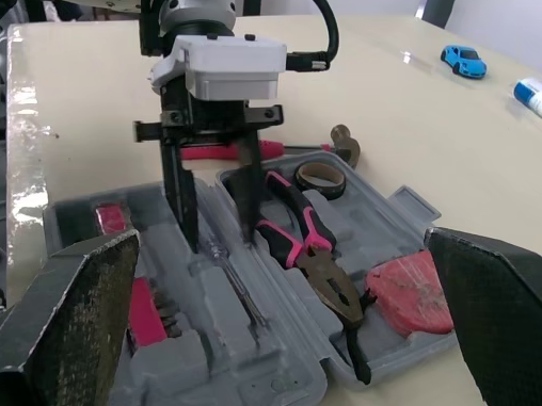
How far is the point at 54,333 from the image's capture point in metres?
0.058

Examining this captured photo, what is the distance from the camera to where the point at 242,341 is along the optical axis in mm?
224

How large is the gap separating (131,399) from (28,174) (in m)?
0.240

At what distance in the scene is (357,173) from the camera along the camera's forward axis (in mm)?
392

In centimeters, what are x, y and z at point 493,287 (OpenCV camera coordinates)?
(4.0, 1.5, 7.8)

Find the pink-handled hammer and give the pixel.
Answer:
(223, 149)

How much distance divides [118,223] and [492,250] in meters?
0.250

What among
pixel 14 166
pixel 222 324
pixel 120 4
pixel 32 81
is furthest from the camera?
pixel 32 81

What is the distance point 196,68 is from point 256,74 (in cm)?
2.8

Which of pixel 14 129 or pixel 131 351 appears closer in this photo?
pixel 131 351

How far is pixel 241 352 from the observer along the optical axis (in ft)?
0.721

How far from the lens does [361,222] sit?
1.061 ft

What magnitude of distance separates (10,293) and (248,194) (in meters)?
0.163

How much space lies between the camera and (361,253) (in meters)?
0.295

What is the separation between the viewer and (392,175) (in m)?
0.394

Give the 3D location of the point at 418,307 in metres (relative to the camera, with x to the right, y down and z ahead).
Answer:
(0.087, 0.062, 0.252)

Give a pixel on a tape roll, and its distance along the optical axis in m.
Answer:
(318, 178), 0.361 m

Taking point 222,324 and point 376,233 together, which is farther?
point 376,233

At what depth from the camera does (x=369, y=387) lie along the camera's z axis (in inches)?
8.73
